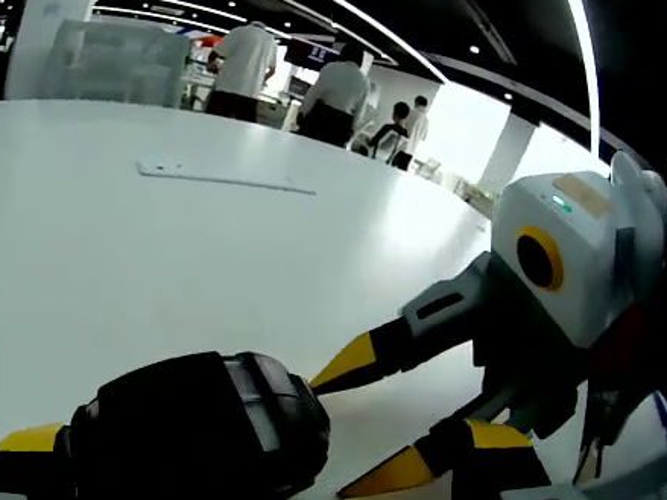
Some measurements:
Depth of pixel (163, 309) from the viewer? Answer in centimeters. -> 18.4cm
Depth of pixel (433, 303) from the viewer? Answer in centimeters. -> 18.2cm
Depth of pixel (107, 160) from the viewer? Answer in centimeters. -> 32.8cm
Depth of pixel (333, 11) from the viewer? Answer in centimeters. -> 457.6cm
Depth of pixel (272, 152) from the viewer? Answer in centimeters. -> 63.8cm
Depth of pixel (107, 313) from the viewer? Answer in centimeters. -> 15.8cm
